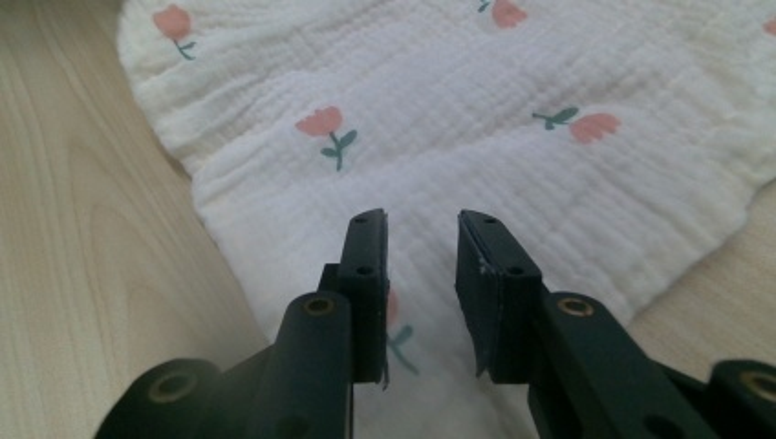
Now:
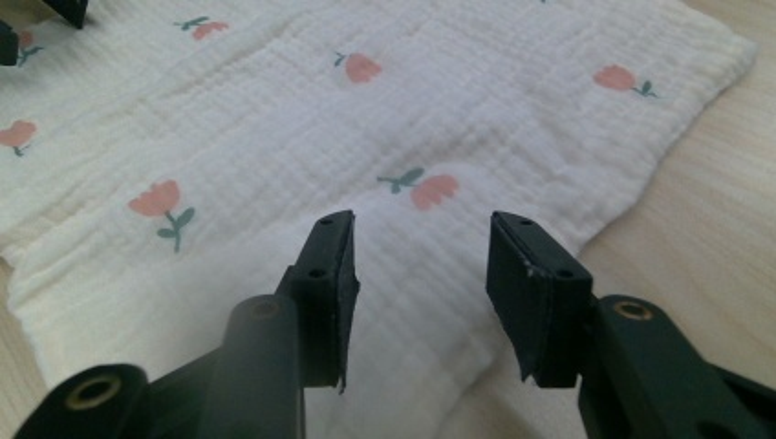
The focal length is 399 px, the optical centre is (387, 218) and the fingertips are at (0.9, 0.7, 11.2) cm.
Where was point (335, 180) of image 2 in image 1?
[492, 113]
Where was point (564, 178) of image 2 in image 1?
[737, 121]
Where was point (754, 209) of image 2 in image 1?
out of view
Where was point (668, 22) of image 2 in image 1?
out of view
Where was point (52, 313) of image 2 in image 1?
[230, 215]
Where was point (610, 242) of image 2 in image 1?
out of view
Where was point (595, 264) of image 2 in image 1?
out of view
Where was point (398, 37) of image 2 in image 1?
out of view
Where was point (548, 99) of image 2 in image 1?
[713, 45]
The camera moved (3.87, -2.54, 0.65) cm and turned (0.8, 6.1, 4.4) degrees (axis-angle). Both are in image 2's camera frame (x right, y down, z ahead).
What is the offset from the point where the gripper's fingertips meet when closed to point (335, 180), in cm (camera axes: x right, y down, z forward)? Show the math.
Match in image 1: (492, 113)
Lens distortion: small
With the camera's turn undone = (492, 113) rotated by (-0.8, -6.1, -4.4) degrees = (440, 115)
Parallax in x = 440 - 335 = 105 px
Pixels from centre = 440 - 387 = 53 px
Depth = (focal length · move right - pixels from centre · move ahead) / parallax = (399 · 3.87 - 53 · 0.65) / 105 = (1544.13 - 34.45) / 105 = 1509.68 / 105 = 14.4 cm
Right of the camera = (x - centre x) · depth / focal length = (335 - 387) · 14.4 / 399 = -1.9 cm
Down from the camera = (y - centre y) · depth / focal length = (180 - 218) · 14.4 / 399 = -1.4 cm
From the fingertips = (right, down, depth) - fingertips = (-1.9, -1.4, 14.4) - (0.9, 0.7, 11.2) = (-2.8, -2.1, 3.2) cm
Would the fingertips close on that exact spot? no
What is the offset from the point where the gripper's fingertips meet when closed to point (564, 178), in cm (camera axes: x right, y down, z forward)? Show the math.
Match in image 1: (737, 121)
Lens distortion: small
With the camera's turn undone = (737, 121) rotated by (-0.8, -6.1, -4.4) degrees = (660, 112)
Parallax in x = 660 - 564 = 96 px
Pixels from centre = 660 - 387 = 273 px
Depth = (focal length · move right - pixels from centre · move ahead) / parallax = (399 · 3.87 - 273 · 0.65) / 96 = (1544.13 - 177.45) / 96 = 1366.68 / 96 = 14.2 cm
Right of the camera = (x - centre x) · depth / focal length = (564 - 387) · 14.2 / 399 = 6.3 cm
Down from the camera = (y - centre y) · depth / focal length = (178 - 218) · 14.2 / 399 = -1.4 cm
From the fingertips = (right, down, depth) - fingertips = (6.3, -1.4, 14.2) - (0.9, 0.7, 11.2) = (5.4, -2.1, 3.0) cm
Would the fingertips close on that exact spot? no
